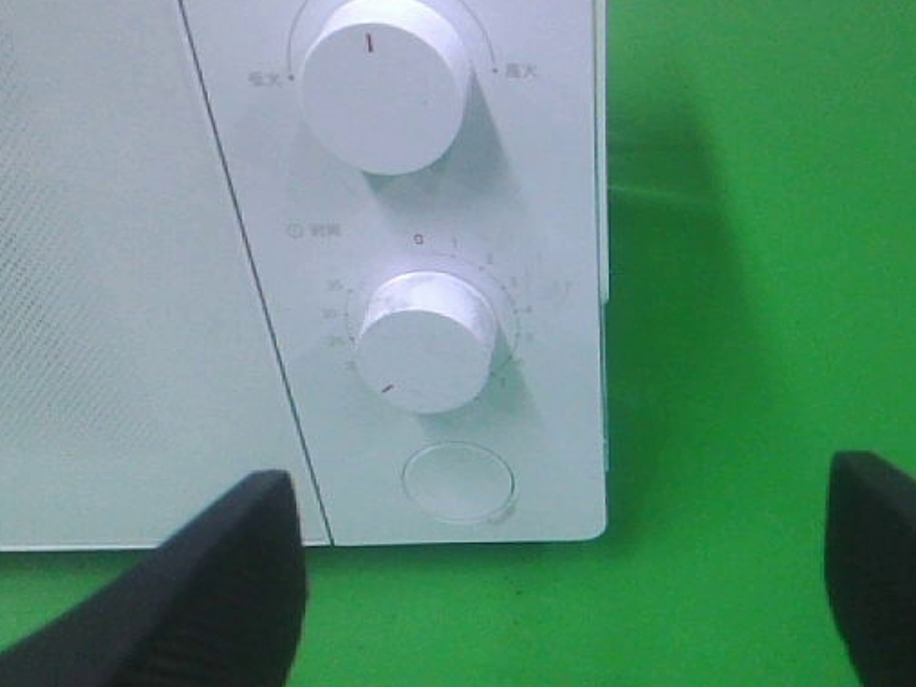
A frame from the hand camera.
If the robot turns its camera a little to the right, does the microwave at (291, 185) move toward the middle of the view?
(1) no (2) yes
1
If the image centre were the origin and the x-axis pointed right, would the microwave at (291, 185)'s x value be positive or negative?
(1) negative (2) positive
1
